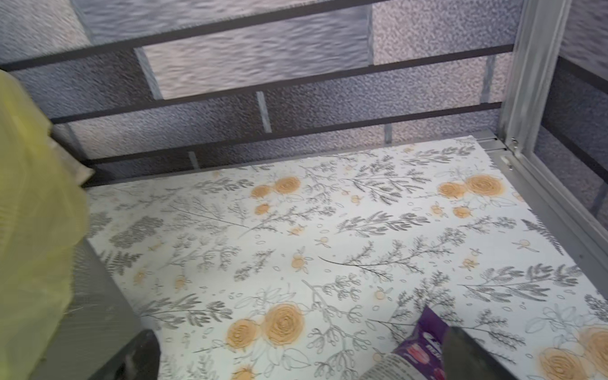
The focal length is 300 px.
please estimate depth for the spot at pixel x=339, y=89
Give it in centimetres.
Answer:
49.6 cm.
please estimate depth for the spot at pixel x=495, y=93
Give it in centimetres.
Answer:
49.4 cm.
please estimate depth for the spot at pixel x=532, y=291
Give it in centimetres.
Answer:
28.3 cm.
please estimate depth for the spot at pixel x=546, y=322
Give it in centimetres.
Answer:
26.2 cm.
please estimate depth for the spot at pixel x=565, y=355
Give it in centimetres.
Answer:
24.3 cm.
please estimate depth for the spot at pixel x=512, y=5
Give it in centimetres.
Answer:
42.1 cm.
